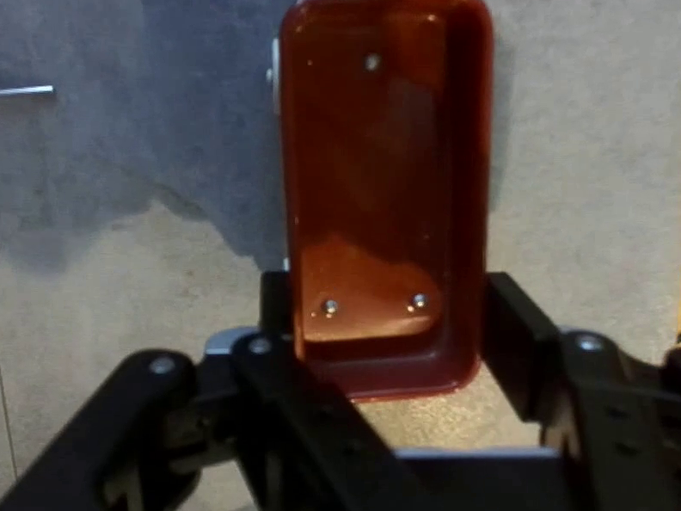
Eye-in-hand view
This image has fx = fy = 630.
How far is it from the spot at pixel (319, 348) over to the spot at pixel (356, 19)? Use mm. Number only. 86
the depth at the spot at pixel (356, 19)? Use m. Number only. 0.150
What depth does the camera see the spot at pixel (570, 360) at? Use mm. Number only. 123
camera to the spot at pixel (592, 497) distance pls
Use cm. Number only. 8.1
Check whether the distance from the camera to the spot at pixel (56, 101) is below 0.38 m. yes
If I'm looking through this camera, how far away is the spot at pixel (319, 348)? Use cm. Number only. 17.5
